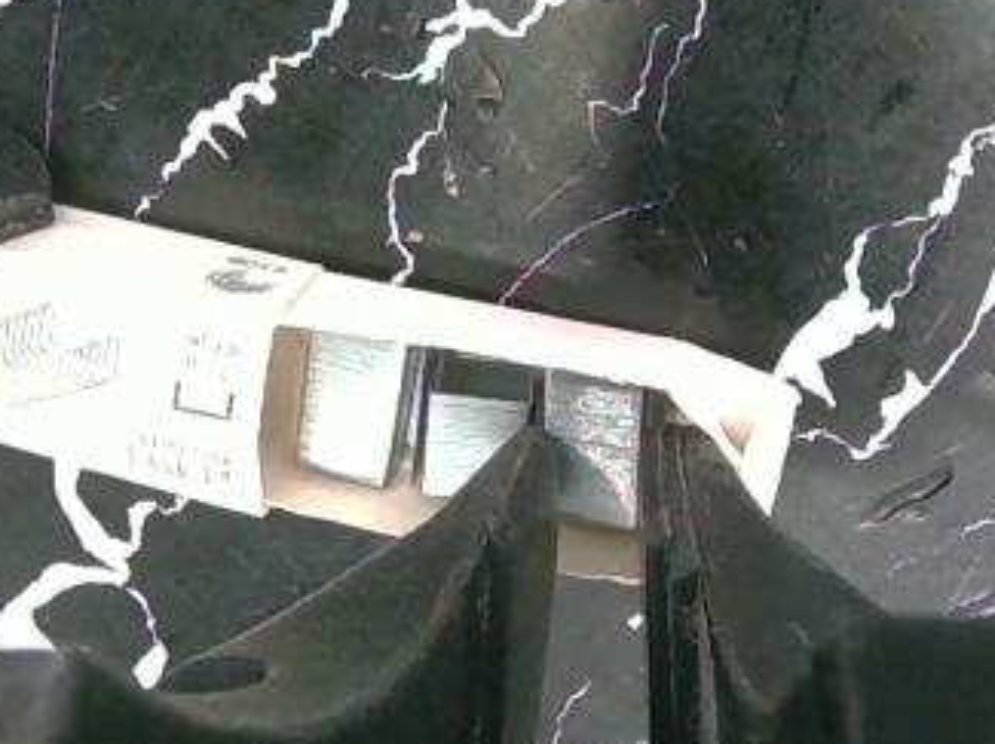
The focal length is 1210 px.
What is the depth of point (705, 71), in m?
0.133
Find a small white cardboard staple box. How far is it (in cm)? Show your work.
Location: (136, 353)
Opposite edges: (264, 514), (317, 268)
Apparent size = sqrt((317 - 264)^2 + (514 - 268)^2) = 252 px
Real size ≈ 3.0 cm
Distance from the camera = focal length * real size / apparent size = 1210 * 3.0 / 252 = 14.4 cm
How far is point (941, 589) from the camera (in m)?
0.161
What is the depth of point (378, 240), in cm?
14.8
